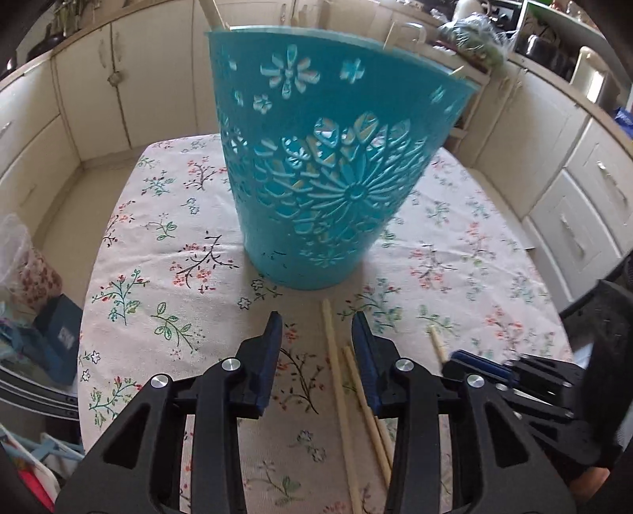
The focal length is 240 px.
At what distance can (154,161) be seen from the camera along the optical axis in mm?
236

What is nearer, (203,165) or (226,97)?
(226,97)

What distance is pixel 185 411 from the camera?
0.064 m

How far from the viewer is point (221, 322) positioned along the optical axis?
0.155 meters

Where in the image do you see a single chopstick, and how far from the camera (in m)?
(437,341), 0.168 m

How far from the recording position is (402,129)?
7.2cm

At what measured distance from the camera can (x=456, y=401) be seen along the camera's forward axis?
0.201 ft

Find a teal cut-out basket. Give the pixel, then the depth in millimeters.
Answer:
[336,165], 84 millimeters

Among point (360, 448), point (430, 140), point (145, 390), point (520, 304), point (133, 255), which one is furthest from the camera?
point (520, 304)

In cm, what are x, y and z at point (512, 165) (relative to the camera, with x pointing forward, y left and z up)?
(60.6, -70.6, 32.7)

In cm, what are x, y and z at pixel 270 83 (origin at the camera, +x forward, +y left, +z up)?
(6.1, 1.4, 5.4)

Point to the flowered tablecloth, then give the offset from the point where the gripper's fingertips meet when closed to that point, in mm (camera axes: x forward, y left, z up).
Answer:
(166, 276), offset (34, 115, 19)

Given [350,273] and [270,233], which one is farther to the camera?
[350,273]

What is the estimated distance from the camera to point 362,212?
110mm

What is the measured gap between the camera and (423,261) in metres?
0.214

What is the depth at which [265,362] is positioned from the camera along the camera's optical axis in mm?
84

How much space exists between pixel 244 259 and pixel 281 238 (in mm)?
70

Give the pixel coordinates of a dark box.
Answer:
[59, 336]

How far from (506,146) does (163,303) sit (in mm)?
1031

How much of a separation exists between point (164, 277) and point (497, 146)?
1.038m

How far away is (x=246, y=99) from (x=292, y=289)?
0.136m
